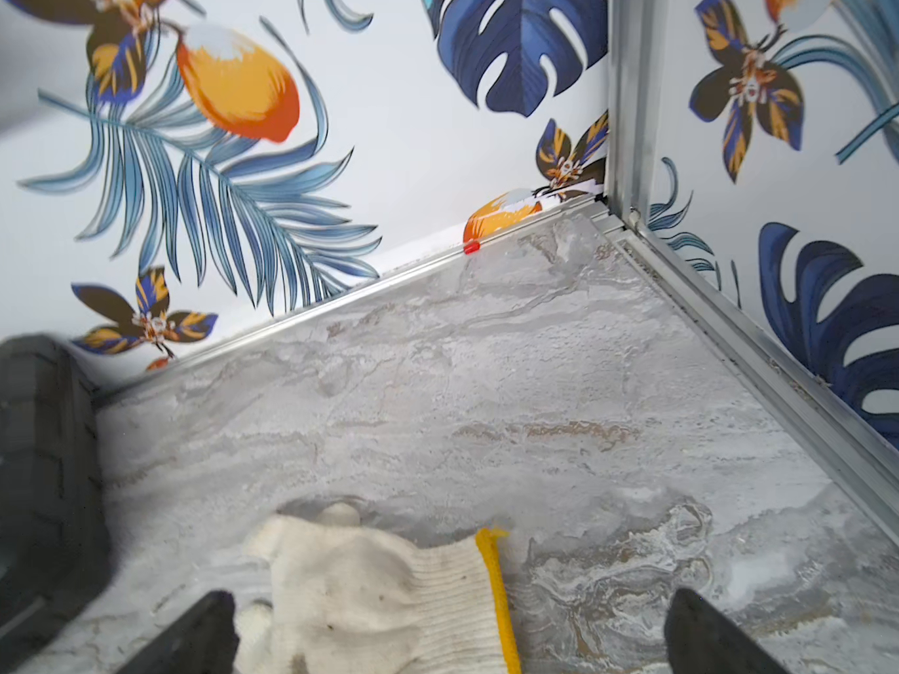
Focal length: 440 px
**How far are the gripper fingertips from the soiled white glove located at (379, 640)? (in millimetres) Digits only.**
167

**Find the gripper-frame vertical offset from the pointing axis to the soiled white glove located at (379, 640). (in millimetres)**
down 138

